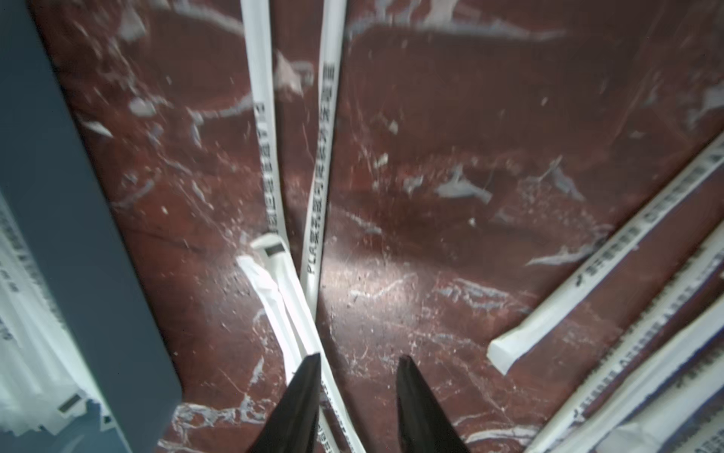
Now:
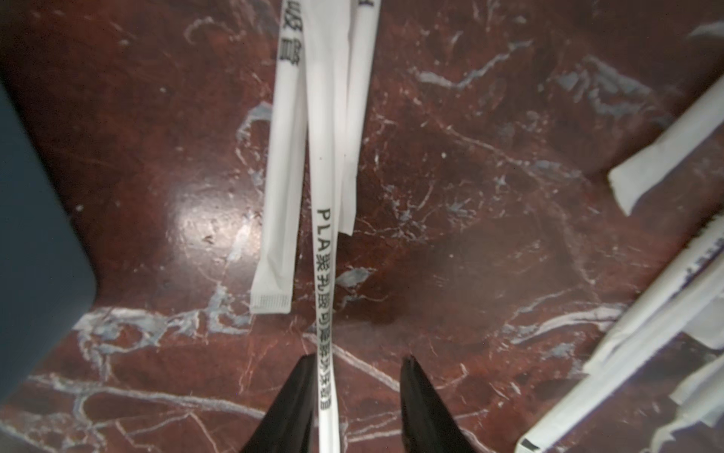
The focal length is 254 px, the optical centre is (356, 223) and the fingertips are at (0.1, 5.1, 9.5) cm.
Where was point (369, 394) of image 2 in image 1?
out of view
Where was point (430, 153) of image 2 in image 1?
[363, 329]
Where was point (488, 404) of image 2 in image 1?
out of view
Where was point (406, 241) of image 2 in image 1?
[356, 376]
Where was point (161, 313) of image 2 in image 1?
[215, 408]
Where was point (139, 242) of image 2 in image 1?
[204, 371]
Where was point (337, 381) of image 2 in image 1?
out of view
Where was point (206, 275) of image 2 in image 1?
[238, 389]
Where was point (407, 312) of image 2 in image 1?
[365, 420]
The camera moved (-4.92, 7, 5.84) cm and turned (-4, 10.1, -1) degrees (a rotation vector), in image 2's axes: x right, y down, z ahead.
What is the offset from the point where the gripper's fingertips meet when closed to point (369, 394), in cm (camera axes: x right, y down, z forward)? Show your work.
In image 1: out of view, so can't triangulate
Depth by eye ≈ 12.5 cm
Right of the camera ≈ 0.6 cm
Down from the camera ≈ 7.9 cm
Offset = (right, down, depth) - fingertips = (0.6, 7.9, 12.5) - (0.1, 5.1, 9.5) = (0.5, 2.8, 3.0) cm
Between the fingers? no
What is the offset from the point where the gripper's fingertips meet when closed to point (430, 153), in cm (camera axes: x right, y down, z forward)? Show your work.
In image 1: (363, 329)
Lens distortion: small, but non-square pixels can throw off triangulation
Depth by eye ≈ 9.1 cm
Right of the camera ≈ 2.6 cm
Down from the camera ≈ -2.3 cm
Offset = (right, down, depth) - fingertips = (2.6, -2.3, 9.1) - (0.1, 5.1, 9.5) = (2.5, -7.4, -0.4) cm
Between the fingers? no
